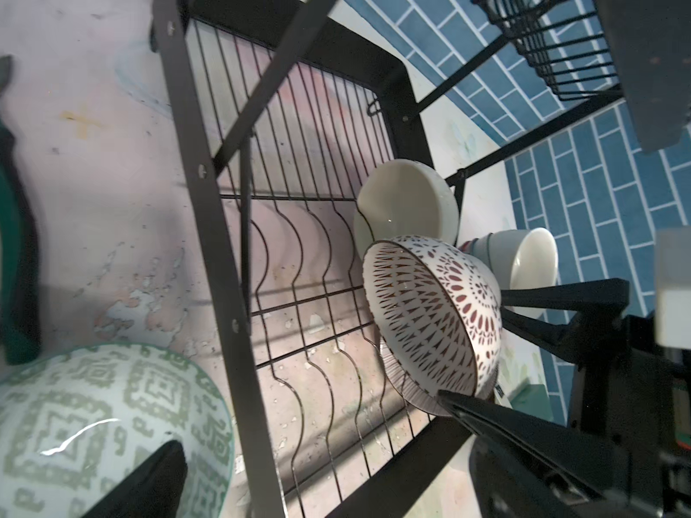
Of the spot at column 287, row 376 and the spot at column 447, row 249, the one in front from the camera's view is the spot at column 447, row 249.
The spot at column 80, row 341 and the spot at column 480, row 380 sit about 23.5 centimeters from each other.
The Euclidean distance from the spot at column 260, row 102 to the spot at column 42, row 132 measures 16.1 centimeters.
Between the spot at column 132, row 209 and the spot at column 260, row 102, the one that comes first in depth is the spot at column 260, row 102.
